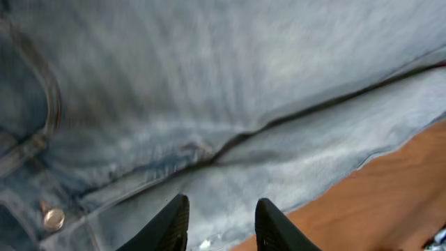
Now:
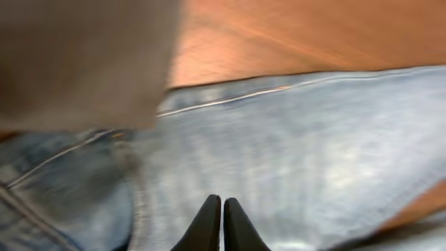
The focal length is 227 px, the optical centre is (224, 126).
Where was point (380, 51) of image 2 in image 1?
out of view
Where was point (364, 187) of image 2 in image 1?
[321, 79]
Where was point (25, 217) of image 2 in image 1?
out of view
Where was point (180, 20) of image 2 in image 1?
out of view
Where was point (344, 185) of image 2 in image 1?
[294, 77]
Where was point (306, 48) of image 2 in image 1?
out of view
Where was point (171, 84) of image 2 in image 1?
out of view
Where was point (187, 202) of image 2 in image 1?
[114, 94]
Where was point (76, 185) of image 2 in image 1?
out of view
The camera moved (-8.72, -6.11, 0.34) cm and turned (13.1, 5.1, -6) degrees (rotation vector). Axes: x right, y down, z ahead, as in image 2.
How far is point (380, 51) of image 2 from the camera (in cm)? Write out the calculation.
In image 1: out of view, so can't triangulate
Estimated depth ≈ 24.8 cm
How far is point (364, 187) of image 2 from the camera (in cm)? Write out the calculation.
In image 1: (321, 79)
Lens distortion: small
Without the rotation = (321, 79) rotated by (-13.1, -5.1, 6) degrees = (298, 141)
Disparity in x = 298 - 364 = -66 px
Pixels from centre = 298 - 224 = 74 px
Depth = (focal length · move right - pixels from centre · move ahead) / disparity = (227 · (-8.72) - 74 · 0.34) / (-66) = (-1979.44 - 25.16) / (-66) = -2004.6 / (-66) = 30.4 cm
